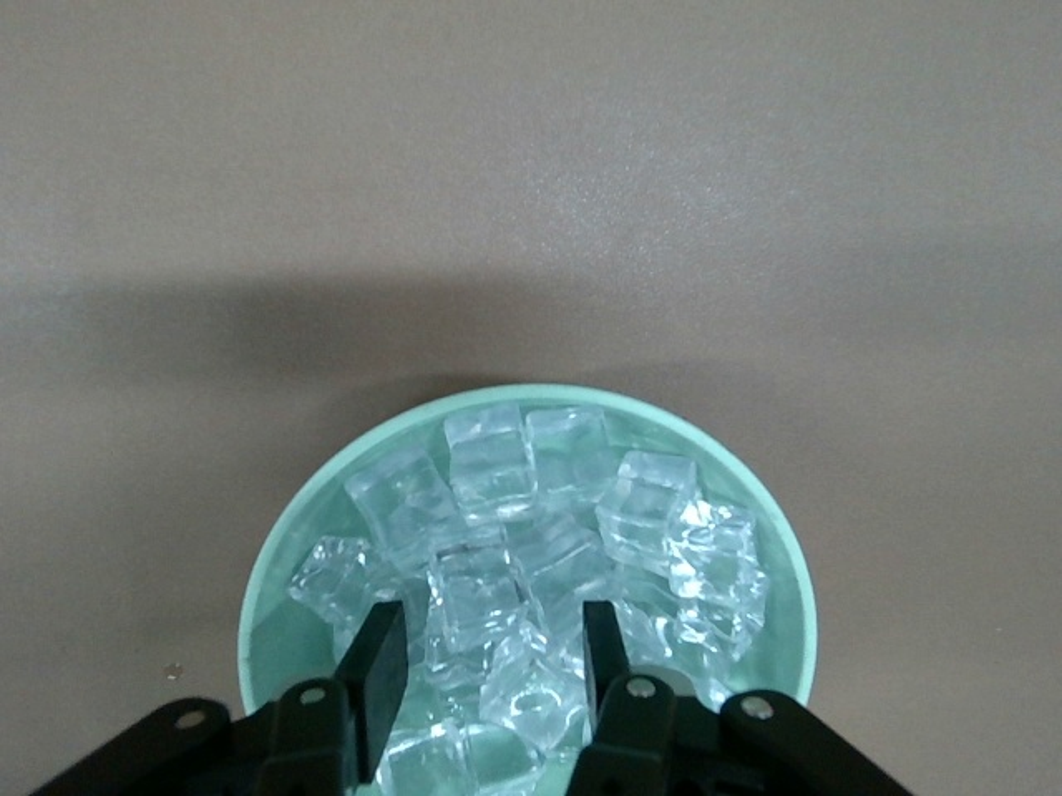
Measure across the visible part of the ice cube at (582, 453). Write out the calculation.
True size ~ 1.9 cm
Opposite edges: (534, 463), (609, 449)
Size in pixels = sqrt((609 - 534)**2 + (463 - 449)**2) = 76 px
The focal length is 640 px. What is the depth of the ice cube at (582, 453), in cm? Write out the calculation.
Distance from the camera = focal length * true size / size in pixels = 640 * 1.9 / 76 = 16.0 cm
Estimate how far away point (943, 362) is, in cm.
19.5
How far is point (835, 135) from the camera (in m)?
0.180
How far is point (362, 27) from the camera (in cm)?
16.9
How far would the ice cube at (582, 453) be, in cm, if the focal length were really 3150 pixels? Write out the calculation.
Distance from the camera = focal length * true size / size in pixels = 3150 * 1.9 / 76 = 78.8 cm
